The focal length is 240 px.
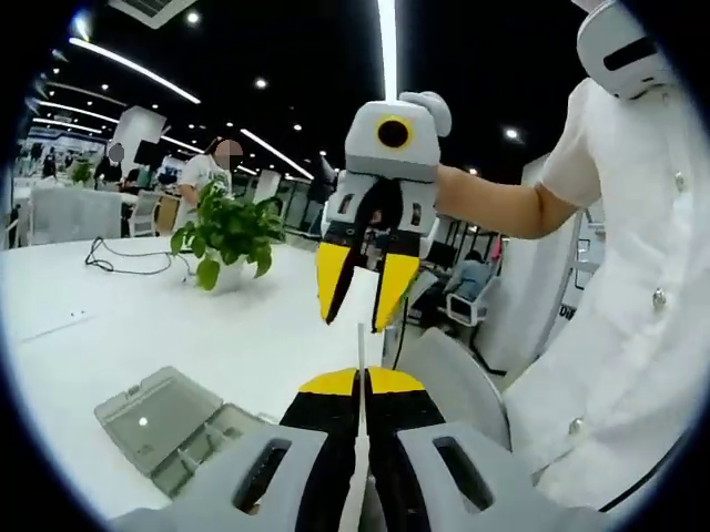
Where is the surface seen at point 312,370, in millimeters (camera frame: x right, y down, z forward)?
(-94, 208, 422)

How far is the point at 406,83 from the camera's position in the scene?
214.8cm

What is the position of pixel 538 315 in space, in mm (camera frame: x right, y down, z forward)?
(1549, 431, 1561)

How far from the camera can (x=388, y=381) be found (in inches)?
3.50

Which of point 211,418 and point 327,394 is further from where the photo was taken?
point 211,418

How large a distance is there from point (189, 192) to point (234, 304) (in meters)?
1.046

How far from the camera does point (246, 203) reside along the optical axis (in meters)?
0.616

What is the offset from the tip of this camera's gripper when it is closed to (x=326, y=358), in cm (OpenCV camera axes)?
(-7.7, 14.6, 36.8)

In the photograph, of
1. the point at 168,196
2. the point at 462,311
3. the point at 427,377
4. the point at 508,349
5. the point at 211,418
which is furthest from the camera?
the point at 168,196

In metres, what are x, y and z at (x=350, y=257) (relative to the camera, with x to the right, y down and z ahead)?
(-0.006, -0.005, 0.152)

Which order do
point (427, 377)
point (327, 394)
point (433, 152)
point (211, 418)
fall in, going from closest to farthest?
point (327, 394) < point (433, 152) < point (211, 418) < point (427, 377)

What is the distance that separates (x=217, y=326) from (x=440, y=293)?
244.3cm

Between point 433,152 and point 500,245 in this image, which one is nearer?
point 433,152

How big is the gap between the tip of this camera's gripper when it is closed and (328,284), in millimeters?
57

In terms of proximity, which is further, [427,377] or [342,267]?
[427,377]

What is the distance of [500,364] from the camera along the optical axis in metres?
1.831

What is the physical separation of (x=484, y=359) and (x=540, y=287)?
982mm

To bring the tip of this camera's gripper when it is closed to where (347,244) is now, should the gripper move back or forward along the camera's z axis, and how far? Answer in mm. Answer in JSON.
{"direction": "forward", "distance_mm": 36}

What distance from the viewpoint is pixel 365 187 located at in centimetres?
18.3

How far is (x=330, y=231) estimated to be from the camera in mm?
160

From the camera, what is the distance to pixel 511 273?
7.006ft

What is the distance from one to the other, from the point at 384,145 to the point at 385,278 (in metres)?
0.103

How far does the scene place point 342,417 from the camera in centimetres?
6.6

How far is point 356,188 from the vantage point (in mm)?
182

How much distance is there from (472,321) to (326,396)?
231.3 cm

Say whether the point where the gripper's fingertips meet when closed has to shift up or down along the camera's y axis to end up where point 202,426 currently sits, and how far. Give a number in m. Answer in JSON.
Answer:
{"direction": "down", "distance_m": 0.119}

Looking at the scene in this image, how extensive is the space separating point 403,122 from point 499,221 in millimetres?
236
